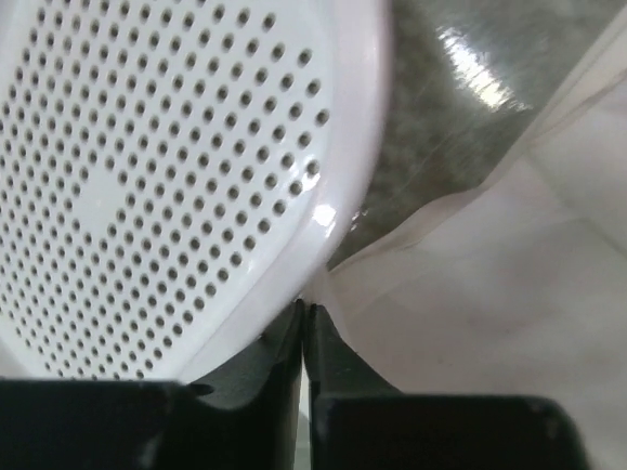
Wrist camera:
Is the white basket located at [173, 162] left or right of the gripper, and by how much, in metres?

I need to move sideways to line up with the white basket located at [173, 162], and the move is 0.062 meters to the left.

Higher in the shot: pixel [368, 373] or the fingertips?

The fingertips are higher in the shot.

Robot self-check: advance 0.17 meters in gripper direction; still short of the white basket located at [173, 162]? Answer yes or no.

No.

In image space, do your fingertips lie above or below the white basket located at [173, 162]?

In the frame, the fingertips are below the white basket located at [173, 162].

